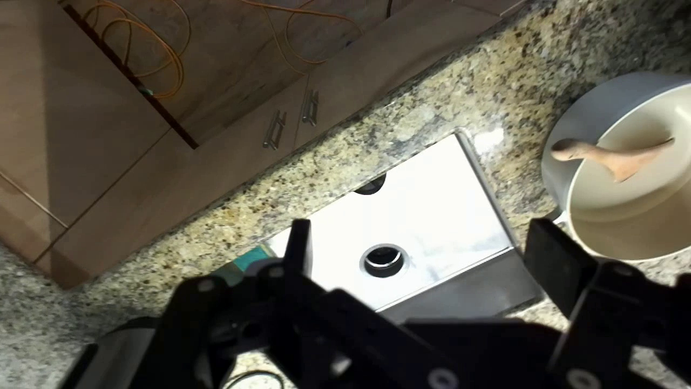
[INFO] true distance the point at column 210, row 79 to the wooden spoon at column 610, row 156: 47.9 in
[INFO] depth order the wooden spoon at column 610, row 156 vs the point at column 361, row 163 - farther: the point at column 361, row 163
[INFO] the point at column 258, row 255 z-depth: 32.2 in
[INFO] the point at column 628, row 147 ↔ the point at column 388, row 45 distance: 19.0 in
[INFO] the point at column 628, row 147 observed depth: 21.8 in
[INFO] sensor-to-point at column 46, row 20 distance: 41.1 in
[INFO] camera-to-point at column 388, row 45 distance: 32.8 in
